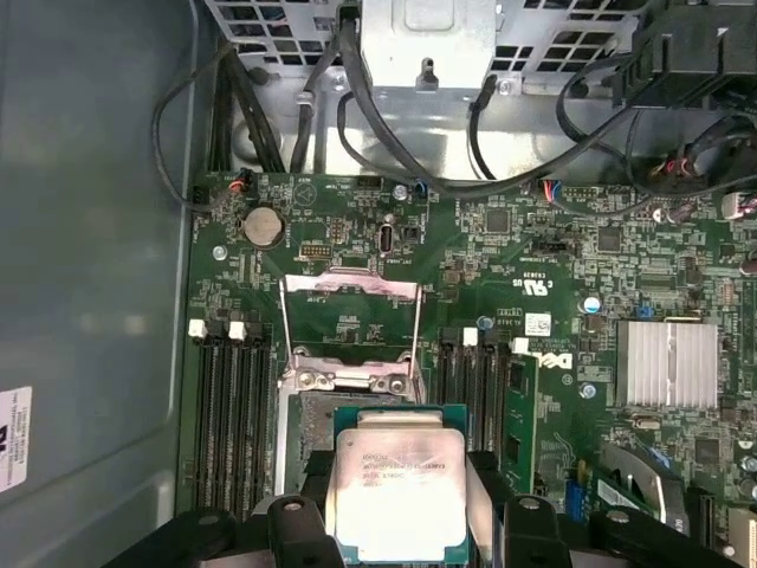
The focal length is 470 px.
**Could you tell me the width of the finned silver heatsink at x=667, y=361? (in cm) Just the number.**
4.6

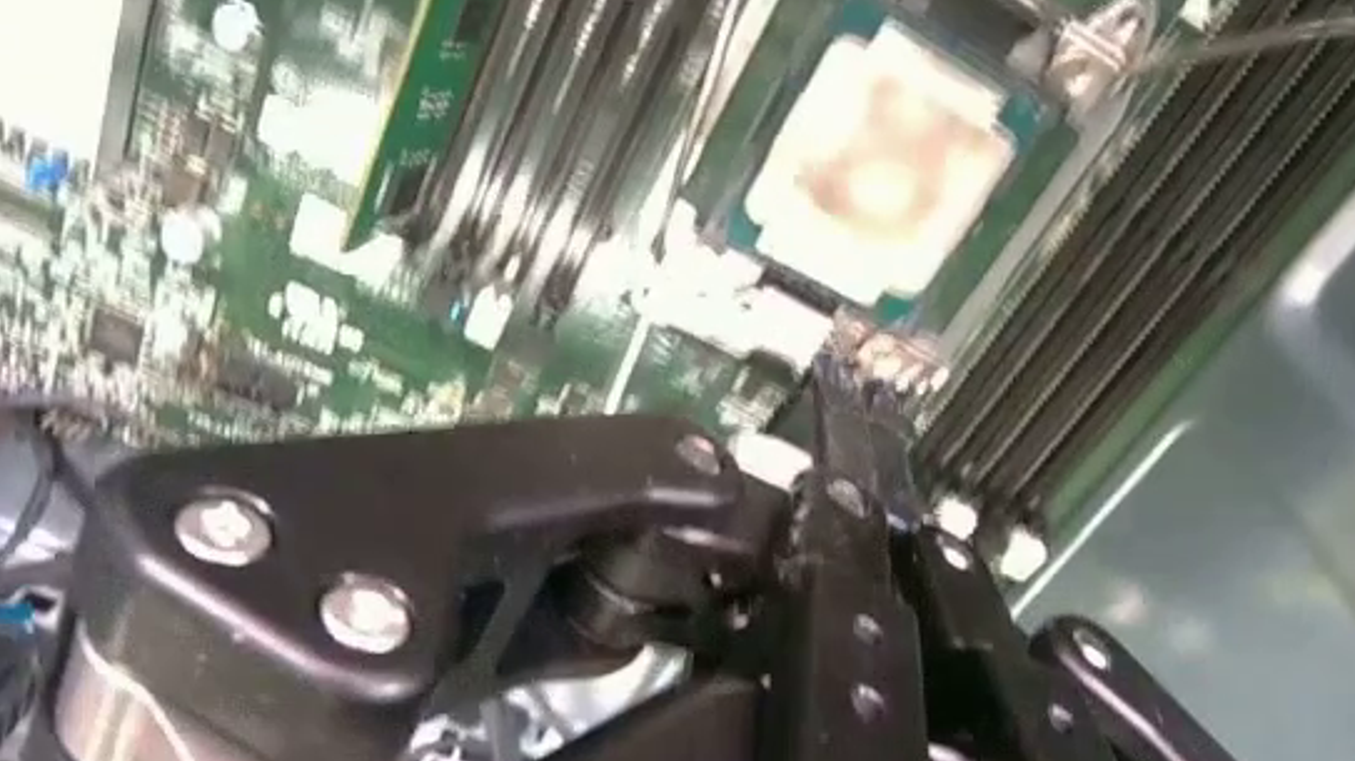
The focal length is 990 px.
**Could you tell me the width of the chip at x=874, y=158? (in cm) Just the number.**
4.3

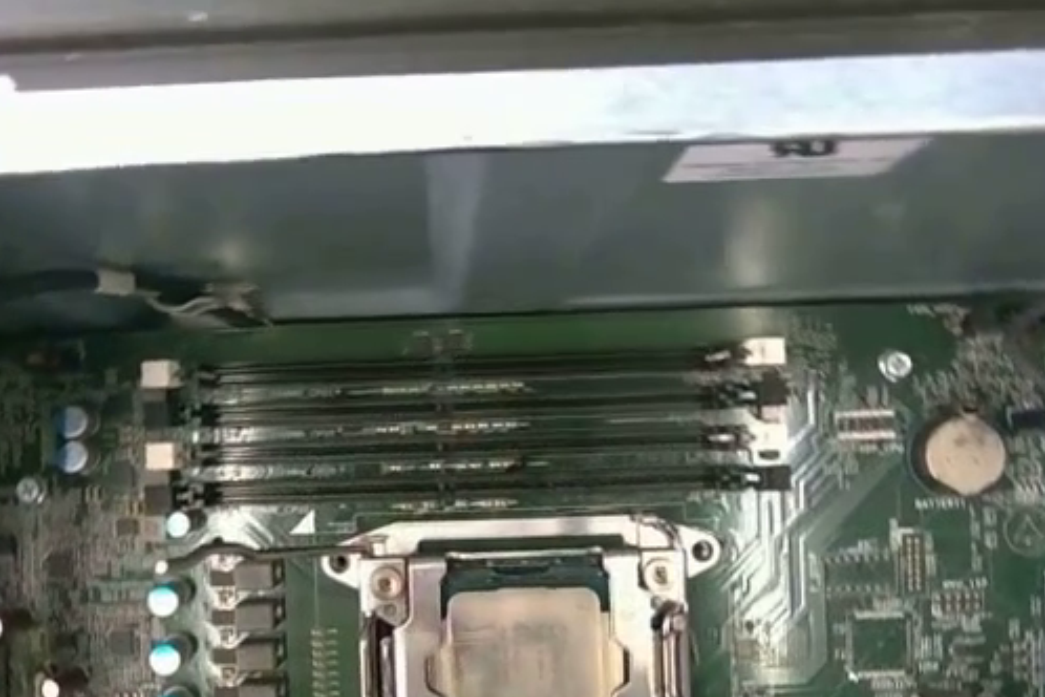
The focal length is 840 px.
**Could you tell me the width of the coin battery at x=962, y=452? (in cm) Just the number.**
2.2

